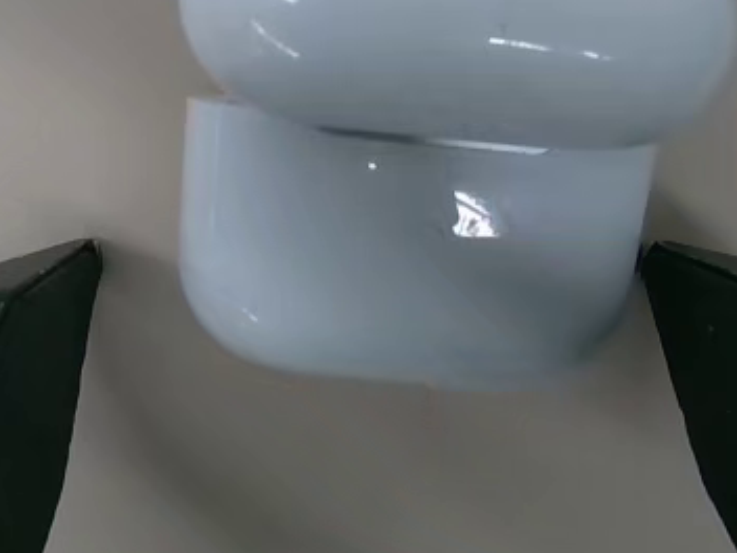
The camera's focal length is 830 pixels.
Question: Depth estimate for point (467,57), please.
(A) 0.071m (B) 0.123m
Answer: (A) 0.071m

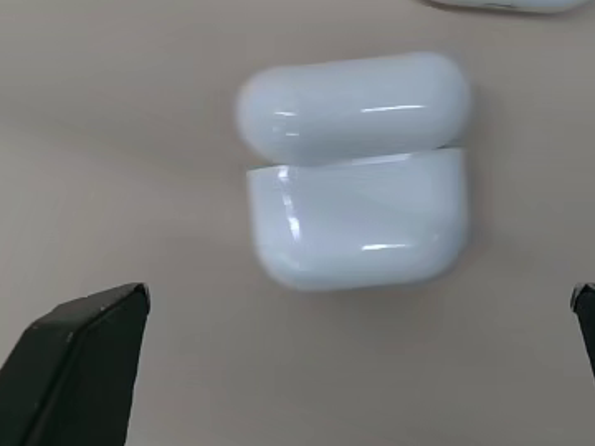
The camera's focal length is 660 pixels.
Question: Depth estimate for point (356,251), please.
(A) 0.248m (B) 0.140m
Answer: (B) 0.140m

